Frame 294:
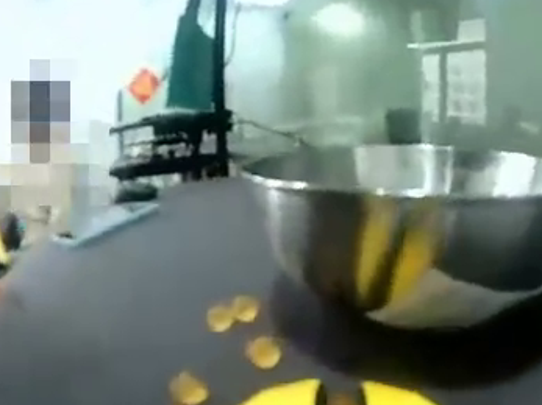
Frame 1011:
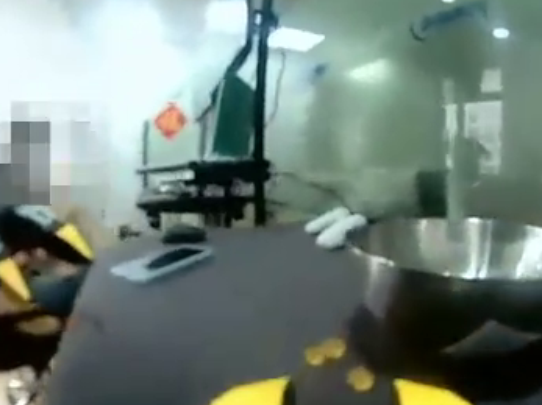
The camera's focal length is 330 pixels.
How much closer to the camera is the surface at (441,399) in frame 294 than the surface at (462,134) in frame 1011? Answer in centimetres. 50.8 centimetres.
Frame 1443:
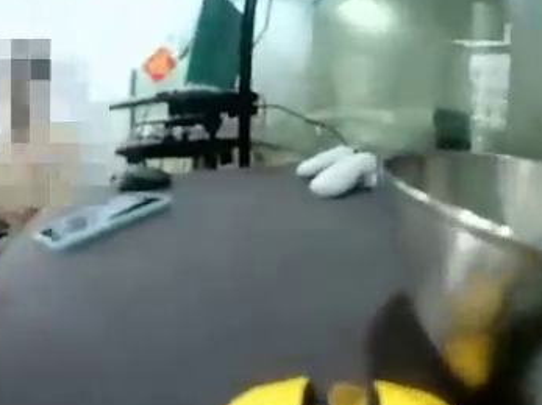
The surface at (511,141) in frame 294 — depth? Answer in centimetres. 43.0 centimetres.
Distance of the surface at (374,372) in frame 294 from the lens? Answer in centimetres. 13.1 centimetres.
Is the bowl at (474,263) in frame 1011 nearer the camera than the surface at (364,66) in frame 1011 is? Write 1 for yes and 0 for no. 1
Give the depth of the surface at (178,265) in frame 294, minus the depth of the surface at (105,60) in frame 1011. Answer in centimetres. -262.3 centimetres.
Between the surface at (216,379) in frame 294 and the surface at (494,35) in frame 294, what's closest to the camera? The surface at (216,379) in frame 294.
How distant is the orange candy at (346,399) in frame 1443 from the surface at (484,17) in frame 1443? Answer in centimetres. 64.0 centimetres.
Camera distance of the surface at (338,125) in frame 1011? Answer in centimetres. 110.6 centimetres.
